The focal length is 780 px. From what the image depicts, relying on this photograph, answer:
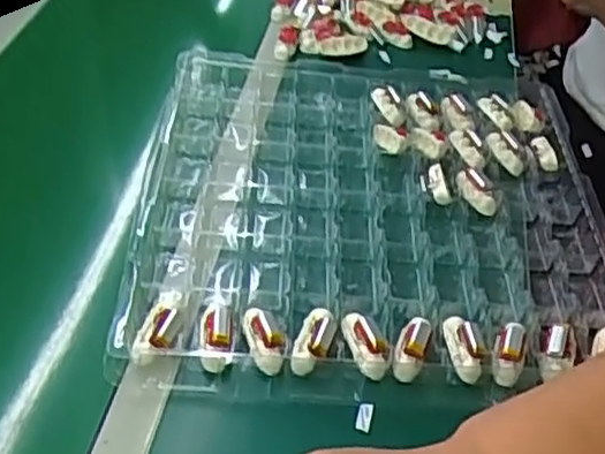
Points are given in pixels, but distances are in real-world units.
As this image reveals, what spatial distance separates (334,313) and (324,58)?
0.40m

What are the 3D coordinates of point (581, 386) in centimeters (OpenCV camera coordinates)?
(13.0, 7.4, 35.8)

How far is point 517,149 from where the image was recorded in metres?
0.84

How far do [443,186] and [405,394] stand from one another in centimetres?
23.6

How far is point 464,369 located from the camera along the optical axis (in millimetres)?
630

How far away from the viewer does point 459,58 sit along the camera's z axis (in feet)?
3.28

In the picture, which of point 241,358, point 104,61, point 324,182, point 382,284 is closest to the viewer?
point 241,358

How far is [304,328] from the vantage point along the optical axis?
2.113 feet

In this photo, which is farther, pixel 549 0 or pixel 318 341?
pixel 549 0

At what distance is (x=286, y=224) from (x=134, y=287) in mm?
172

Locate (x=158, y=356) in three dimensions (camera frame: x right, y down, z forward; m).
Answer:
(-0.113, 0.102, 0.619)

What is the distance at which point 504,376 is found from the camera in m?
0.63

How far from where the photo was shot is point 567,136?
846 millimetres

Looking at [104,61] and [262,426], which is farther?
[104,61]

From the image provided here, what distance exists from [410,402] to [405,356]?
0.121 feet

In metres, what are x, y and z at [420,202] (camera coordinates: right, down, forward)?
(0.117, -0.025, 0.773)

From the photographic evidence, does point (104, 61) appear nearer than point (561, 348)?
No

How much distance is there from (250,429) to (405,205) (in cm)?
27.7

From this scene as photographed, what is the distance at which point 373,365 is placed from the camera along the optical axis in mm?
629

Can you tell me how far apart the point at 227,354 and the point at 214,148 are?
0.27 m

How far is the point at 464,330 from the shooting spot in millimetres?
655

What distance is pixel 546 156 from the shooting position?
0.84 metres

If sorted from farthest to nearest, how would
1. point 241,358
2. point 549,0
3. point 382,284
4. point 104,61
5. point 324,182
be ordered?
point 104,61 → point 549,0 → point 324,182 → point 382,284 → point 241,358
